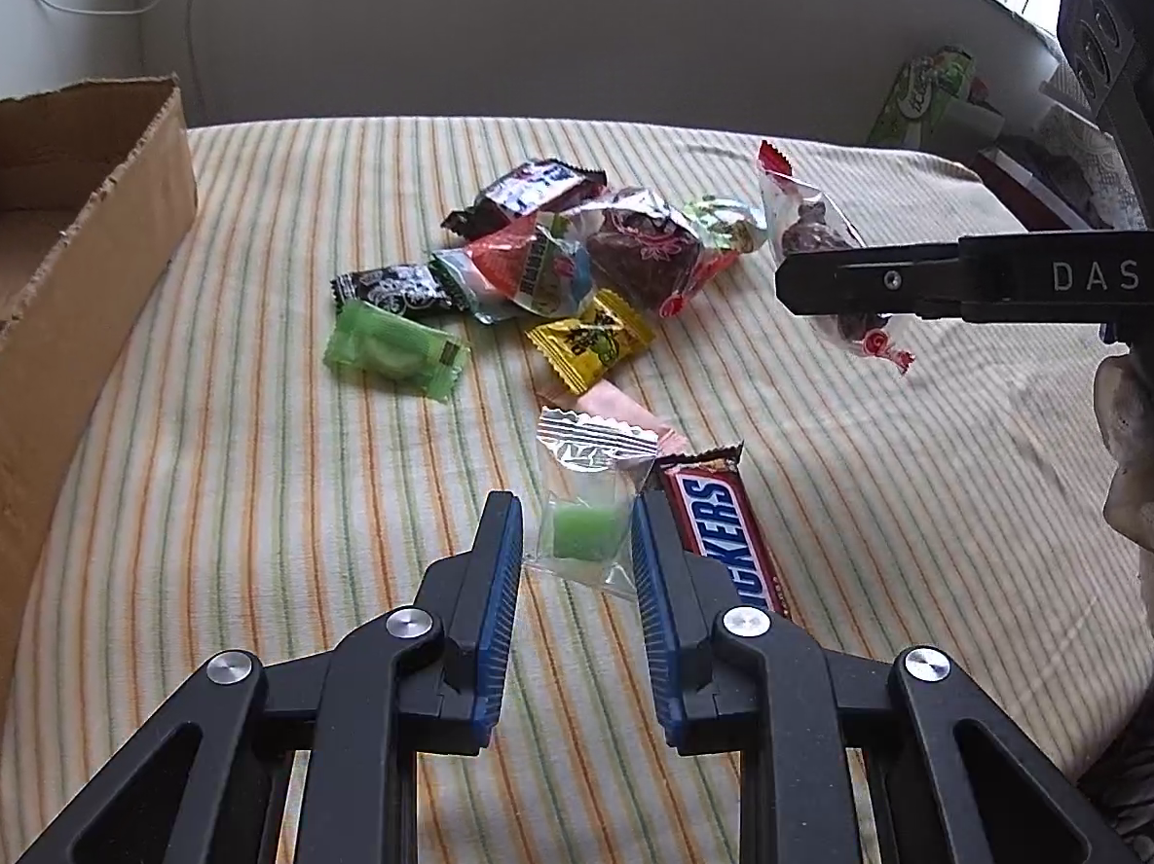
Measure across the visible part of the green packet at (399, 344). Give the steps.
Actual size ≈ 2.1 cm
Opposite edges: (388, 377), (409, 319)
Size in the image = √((409 − 388)² + (377 − 319)²) = 62 px
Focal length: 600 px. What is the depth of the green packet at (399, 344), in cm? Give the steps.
Depth = focal length × actual size / size in the image = 600 × 2.1 / 62 = 20.3 cm
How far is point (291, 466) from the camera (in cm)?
16.2
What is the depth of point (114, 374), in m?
0.164
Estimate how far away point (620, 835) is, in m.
0.108
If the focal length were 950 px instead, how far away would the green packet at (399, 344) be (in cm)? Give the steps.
Depth = focal length × actual size / size in the image = 950 × 2.1 / 62 = 32.2 cm
